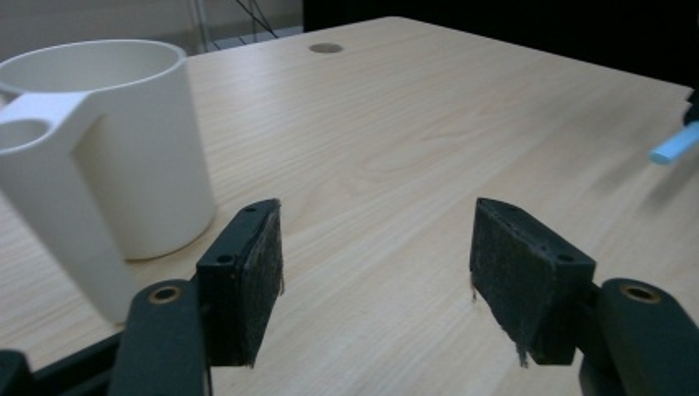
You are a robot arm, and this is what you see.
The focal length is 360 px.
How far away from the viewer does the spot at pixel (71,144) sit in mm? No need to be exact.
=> 120 millimeters.
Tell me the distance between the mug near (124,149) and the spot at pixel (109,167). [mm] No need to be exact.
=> 11 millimeters.
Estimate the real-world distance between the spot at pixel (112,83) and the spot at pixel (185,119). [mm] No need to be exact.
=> 61 millimeters.
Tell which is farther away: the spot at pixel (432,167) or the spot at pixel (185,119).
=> The spot at pixel (432,167).
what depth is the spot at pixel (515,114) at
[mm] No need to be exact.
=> 358 millimeters.
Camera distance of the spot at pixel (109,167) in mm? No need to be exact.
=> 154 millimeters.
